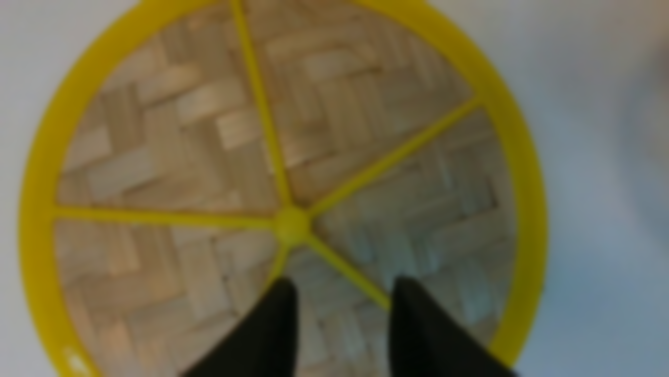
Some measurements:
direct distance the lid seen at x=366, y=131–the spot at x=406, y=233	0.04 m
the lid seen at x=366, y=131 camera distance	0.19 m
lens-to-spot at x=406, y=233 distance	0.19 m
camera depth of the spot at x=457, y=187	0.20 m
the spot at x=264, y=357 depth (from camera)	0.08 m
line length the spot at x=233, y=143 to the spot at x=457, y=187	0.09 m
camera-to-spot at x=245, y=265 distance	0.18 m
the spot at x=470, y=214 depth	0.20 m
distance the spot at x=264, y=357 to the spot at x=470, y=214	0.14 m
